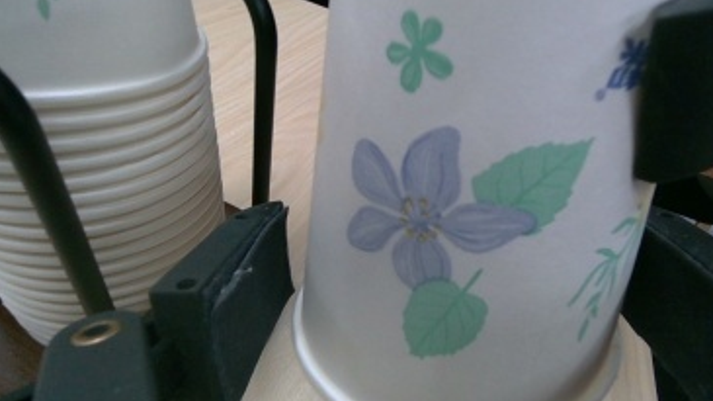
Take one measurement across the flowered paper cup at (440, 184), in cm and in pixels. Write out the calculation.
Real size ≈ 4.5 cm
Endpoints: (317, 171), (645, 208)
Apparent size = √((645 - 317)² + (208 - 171)²) = 330 px
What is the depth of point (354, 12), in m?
0.06
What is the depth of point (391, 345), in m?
0.07
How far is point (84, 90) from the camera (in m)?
0.09
